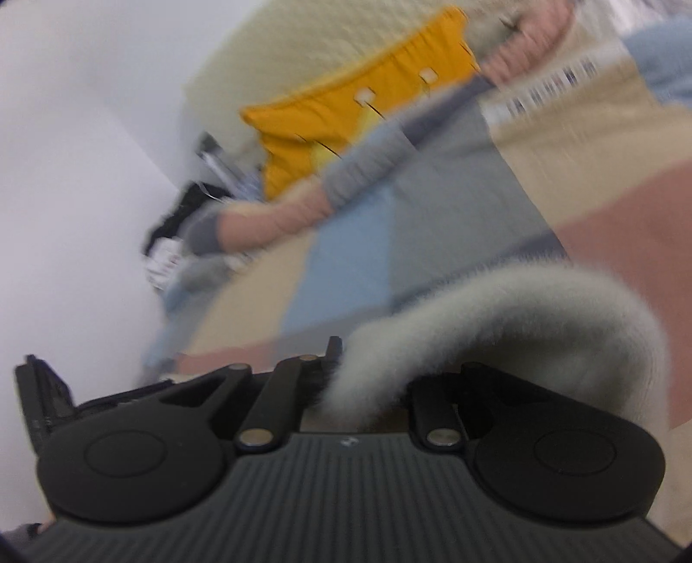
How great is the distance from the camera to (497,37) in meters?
0.575

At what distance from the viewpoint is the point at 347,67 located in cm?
73.3

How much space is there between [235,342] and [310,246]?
0.645 ft

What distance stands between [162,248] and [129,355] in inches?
16.96

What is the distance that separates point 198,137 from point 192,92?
10.10 inches

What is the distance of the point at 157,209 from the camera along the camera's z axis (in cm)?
125.5

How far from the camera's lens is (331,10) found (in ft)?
2.169

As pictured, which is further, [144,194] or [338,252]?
[144,194]

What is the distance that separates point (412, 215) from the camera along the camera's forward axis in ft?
1.278

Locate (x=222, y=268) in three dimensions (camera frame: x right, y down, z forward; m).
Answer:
(-0.271, 0.001, 0.635)

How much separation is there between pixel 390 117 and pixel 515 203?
0.332 m

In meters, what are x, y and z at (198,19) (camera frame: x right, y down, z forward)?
(-0.552, -0.896, 0.791)

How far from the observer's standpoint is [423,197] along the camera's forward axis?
1.303ft

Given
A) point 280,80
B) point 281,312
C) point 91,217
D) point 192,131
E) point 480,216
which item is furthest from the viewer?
point 192,131

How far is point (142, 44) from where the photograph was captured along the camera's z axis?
0.860m

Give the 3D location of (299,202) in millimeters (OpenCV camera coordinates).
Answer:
(-94, -119, 562)

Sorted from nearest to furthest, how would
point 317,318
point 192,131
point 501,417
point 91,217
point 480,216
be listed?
point 501,417
point 480,216
point 317,318
point 91,217
point 192,131

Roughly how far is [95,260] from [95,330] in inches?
10.76

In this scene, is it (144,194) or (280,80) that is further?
(144,194)

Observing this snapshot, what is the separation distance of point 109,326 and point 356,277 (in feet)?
3.554

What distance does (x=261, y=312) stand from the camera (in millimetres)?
469

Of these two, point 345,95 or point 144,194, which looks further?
point 144,194

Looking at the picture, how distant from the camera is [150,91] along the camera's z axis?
1.021m
